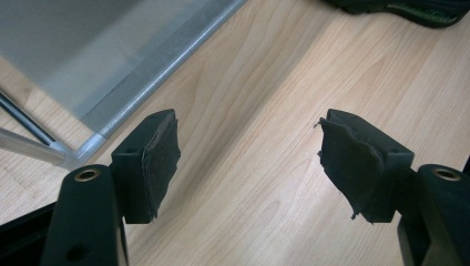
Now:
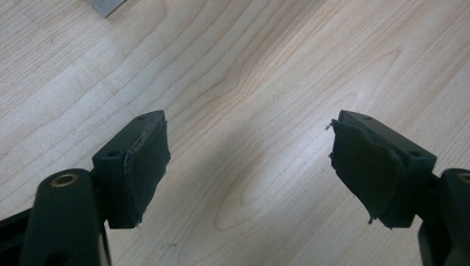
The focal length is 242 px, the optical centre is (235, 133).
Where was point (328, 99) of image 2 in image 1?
[257, 208]
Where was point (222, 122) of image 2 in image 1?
[171, 243]
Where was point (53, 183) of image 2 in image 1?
on the gripper
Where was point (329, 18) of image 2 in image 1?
[251, 142]
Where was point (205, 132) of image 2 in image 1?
[158, 254]
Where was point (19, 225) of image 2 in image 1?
on the gripper
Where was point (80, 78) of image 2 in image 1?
hidden
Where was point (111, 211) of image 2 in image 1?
on the gripper
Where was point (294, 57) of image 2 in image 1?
[226, 178]
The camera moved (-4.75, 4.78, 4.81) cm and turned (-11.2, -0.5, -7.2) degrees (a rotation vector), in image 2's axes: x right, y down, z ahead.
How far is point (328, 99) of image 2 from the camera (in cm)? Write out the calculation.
In image 1: (257, 208)
Lens distortion: small
Without the rotation = (257, 208) rotated by (11.2, 0.5, 7.2) degrees = (252, 161)
Parallax in x = 252 - 328 = -76 px
Pixels from centre = 252 - 235 = 17 px
Depth = (focal length * move right - pixels from centre * move ahead) / parallax = (242 * (-4.75) - 17 * 4.81) / (-76) = (-1149.5 - 81.77) / (-76) = -1231.27 / (-76) = 16.2 cm
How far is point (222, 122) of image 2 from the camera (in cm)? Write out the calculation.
In image 1: (171, 243)
Lens distortion: small
Without the rotation = (171, 243) rotated by (11.2, 0.5, 7.2) degrees = (168, 182)
Parallax in y = 182 - 122 = 60 px
Pixels from centre = 182 - 133 = 49 px
Depth = (focal length * move down - pixels from centre * move ahead) / parallax = (242 * 4.78 - 49 * 4.81) / 60 = (1156.76 - 235.69) / 60 = 921.07 / 60 = 15.4 cm
